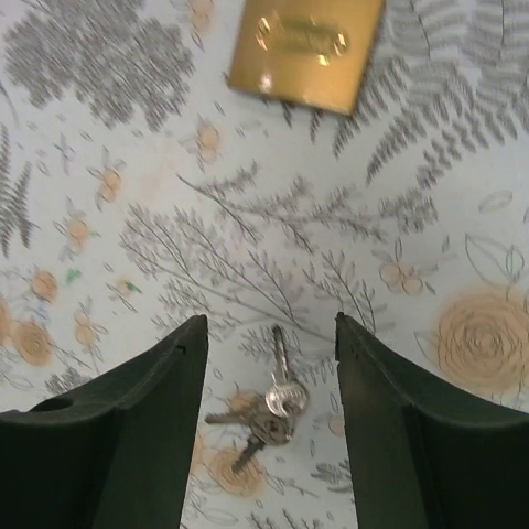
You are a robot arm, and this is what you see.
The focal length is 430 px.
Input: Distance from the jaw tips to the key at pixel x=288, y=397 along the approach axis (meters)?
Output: 0.007 m.
